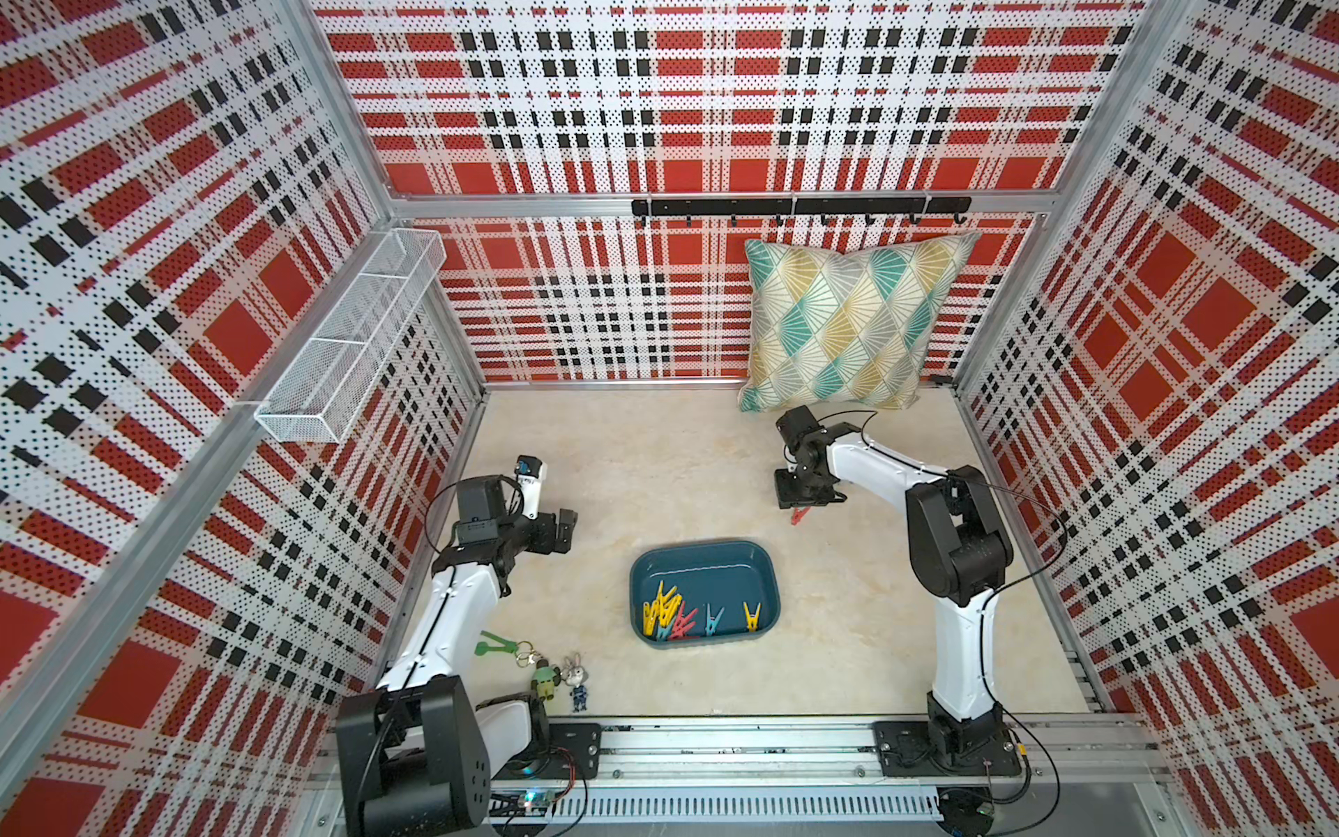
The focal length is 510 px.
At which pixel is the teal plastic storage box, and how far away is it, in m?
(743, 570), 0.933 m
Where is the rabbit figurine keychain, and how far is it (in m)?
(575, 676), 0.797 m
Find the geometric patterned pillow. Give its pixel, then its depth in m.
(851, 327), 0.956 m
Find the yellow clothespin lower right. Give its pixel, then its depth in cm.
(752, 619), 86.6 cm
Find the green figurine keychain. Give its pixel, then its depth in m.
(548, 676), 0.807 m
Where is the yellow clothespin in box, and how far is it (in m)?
(662, 609), 0.867 m
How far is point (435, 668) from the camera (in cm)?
44.5
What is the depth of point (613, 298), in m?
1.109
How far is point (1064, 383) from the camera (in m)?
0.940
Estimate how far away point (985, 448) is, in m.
1.177
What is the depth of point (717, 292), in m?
1.109
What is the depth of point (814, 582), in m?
0.929
